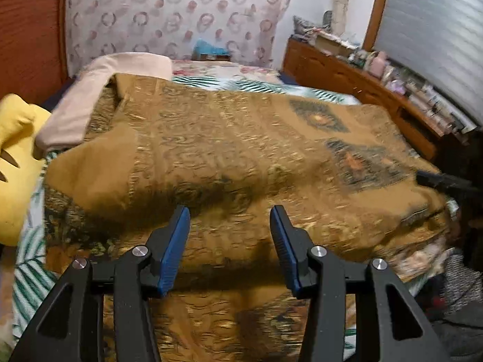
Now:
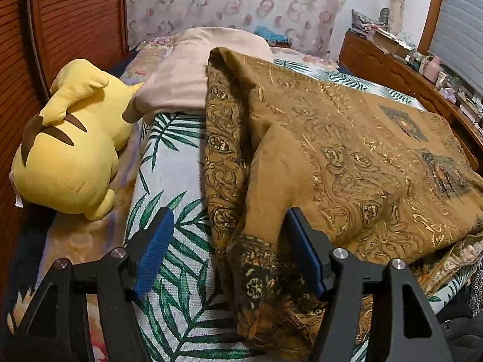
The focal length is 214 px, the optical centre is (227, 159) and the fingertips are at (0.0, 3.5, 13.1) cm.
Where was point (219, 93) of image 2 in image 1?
[96, 126]
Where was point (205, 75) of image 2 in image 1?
[93, 108]
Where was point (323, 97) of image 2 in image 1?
[213, 103]
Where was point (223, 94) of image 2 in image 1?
[100, 126]
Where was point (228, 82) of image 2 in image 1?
[111, 110]
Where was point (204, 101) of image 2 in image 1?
[83, 136]
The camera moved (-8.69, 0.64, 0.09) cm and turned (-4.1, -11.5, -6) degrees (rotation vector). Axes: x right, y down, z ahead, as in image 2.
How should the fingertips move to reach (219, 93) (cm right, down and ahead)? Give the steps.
Same point in image 1: (96, 126)
Lens distortion: too large to triangulate
Estimated depth: about 21.9 cm
Right of the camera: about -0.9 cm
Down from the camera: about -6.9 cm
Offset = (right, down, depth) - fingertips = (-0.9, -6.9, 21.9) - (0.0, 3.5, 13.1) = (-0.9, -10.4, 8.8) cm
Between the fingers? no
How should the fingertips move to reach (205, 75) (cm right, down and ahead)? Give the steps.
Same point in image 1: (93, 108)
Lens distortion: too large to triangulate
Estimated depth: about 24.6 cm
Right of the camera: about -2.7 cm
Down from the camera: about -10.2 cm
Offset = (right, down, depth) - fingertips = (-2.7, -10.2, 24.6) - (0.0, 3.5, 13.1) = (-2.7, -13.7, 11.5) cm
Between the fingers? no
